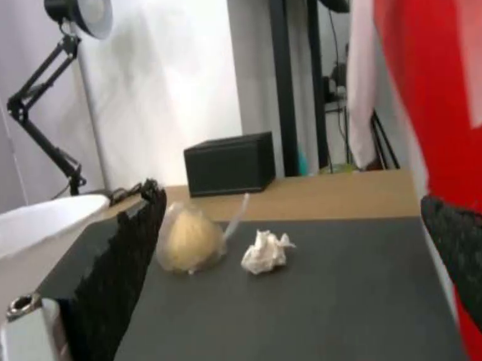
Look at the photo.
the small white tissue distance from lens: 15.2 inches
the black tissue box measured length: 8.7 inches
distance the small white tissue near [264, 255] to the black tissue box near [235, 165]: 13.9 inches
